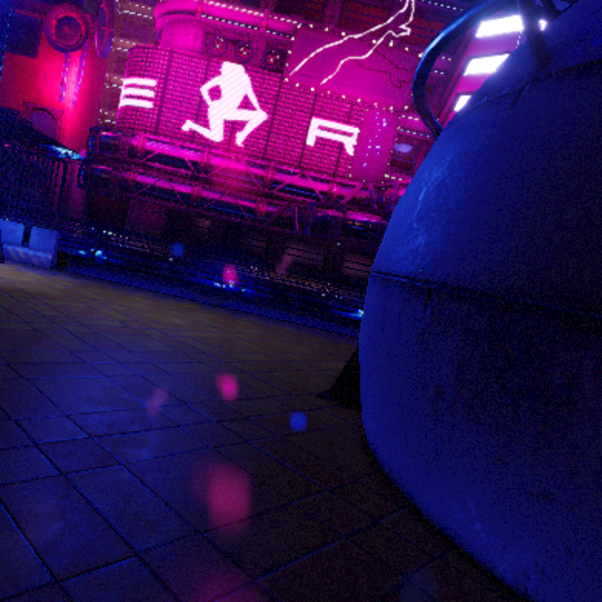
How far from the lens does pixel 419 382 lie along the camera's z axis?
3717 millimetres

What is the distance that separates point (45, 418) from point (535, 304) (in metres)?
3.52

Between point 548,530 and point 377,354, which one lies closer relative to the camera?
point 548,530

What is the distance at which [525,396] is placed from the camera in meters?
2.96

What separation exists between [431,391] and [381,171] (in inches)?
1512

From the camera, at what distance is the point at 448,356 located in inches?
137

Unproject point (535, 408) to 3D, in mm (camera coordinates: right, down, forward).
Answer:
(1265, 604, 2922)

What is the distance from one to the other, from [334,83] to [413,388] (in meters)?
39.1

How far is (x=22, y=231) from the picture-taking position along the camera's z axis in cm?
1196

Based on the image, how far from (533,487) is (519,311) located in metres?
0.99

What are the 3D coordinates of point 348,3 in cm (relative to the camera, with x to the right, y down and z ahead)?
(337, -2311, 4054)

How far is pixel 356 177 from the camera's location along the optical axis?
39938mm

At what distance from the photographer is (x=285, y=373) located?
24.3ft

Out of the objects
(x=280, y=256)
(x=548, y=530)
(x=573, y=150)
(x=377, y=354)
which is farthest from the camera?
(x=280, y=256)

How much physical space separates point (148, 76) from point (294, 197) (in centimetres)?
1463

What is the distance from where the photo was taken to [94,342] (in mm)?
6275

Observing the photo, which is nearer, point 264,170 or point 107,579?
point 107,579

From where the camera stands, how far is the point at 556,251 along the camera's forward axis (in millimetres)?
2967

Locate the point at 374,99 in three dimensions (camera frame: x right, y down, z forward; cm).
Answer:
(528, -1527, 3952)

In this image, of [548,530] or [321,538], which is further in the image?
[321,538]

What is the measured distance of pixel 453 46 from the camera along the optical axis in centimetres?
4137

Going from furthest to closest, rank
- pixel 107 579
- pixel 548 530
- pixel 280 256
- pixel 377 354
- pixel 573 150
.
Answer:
1. pixel 280 256
2. pixel 377 354
3. pixel 573 150
4. pixel 548 530
5. pixel 107 579

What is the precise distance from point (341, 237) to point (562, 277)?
28571mm
